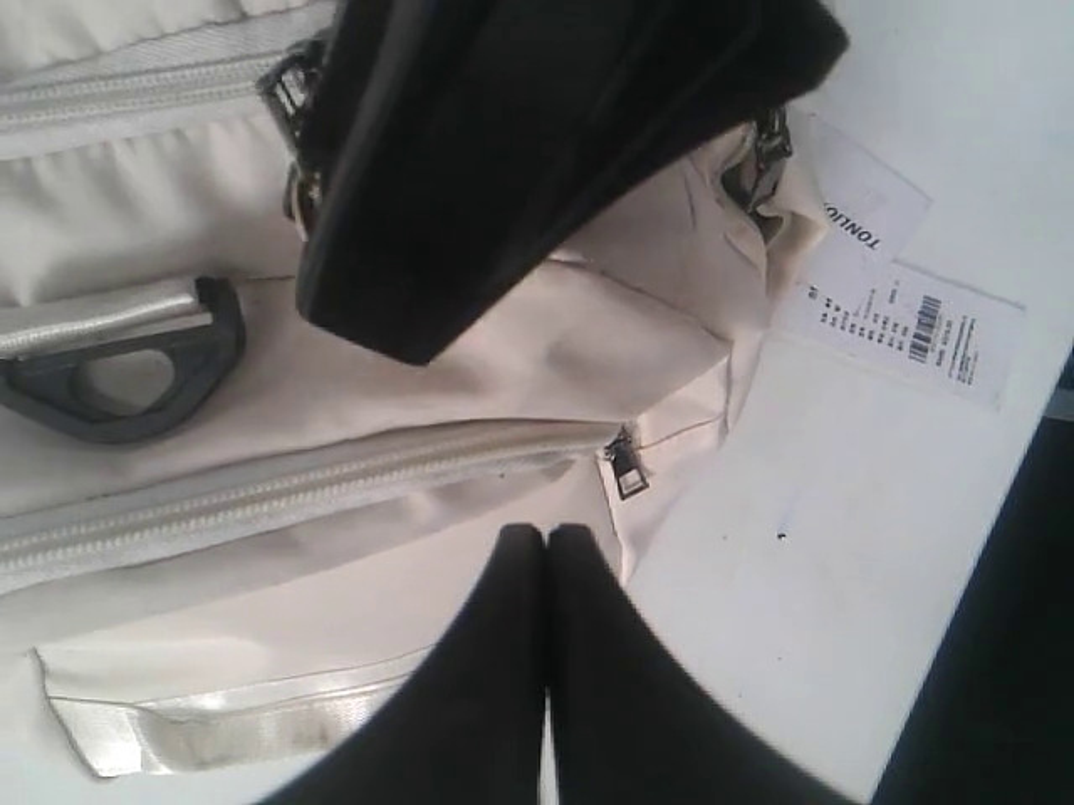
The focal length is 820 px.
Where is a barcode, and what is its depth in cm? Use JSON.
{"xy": [930, 306], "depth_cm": 36.6}
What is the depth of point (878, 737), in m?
0.335
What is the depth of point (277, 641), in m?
0.274
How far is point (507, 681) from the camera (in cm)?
7.7
